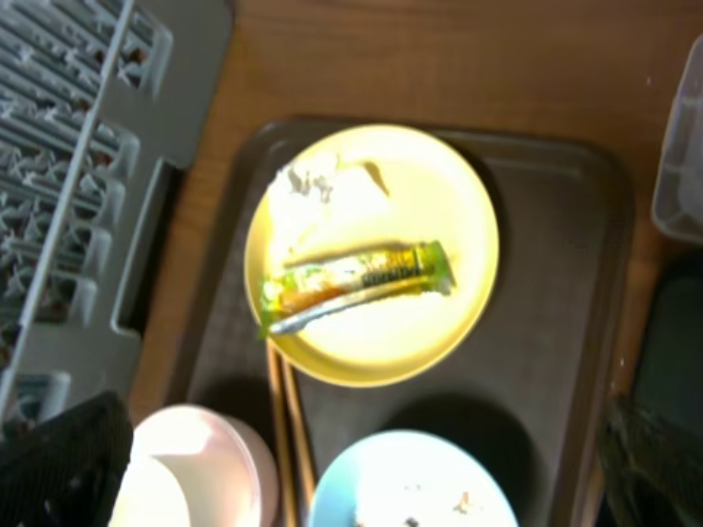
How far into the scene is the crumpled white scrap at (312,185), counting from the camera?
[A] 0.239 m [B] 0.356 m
B
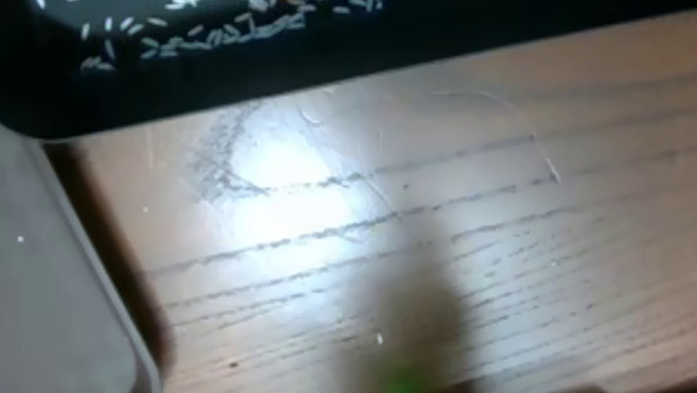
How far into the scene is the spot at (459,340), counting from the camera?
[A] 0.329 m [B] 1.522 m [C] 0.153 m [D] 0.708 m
A
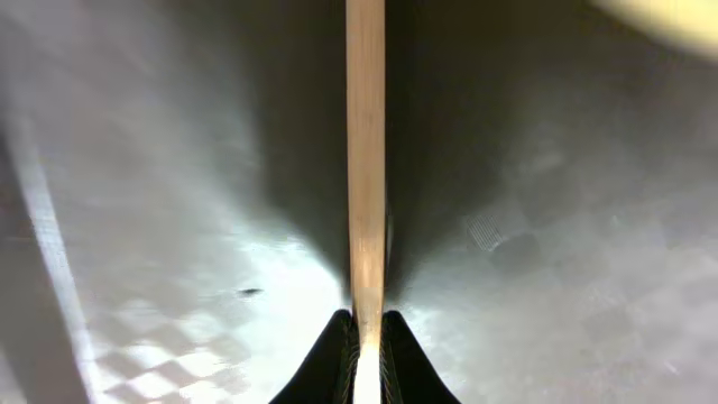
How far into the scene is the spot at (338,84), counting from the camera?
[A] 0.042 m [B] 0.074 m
B
